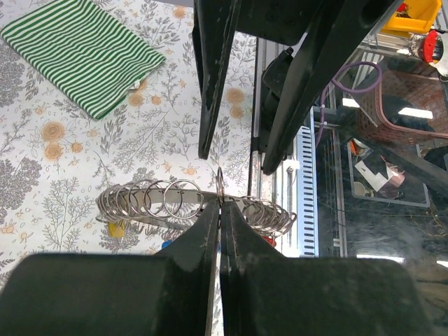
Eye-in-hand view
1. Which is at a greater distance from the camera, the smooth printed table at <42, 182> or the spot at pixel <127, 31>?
the spot at pixel <127, 31>
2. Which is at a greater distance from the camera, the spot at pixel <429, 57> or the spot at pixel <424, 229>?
the spot at pixel <429, 57>
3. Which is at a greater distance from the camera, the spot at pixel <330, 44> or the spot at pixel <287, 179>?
the spot at pixel <287, 179>
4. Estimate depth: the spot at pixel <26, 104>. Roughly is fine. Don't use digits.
five hundred two millimetres
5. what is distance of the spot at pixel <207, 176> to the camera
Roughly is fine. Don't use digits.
five hundred four millimetres
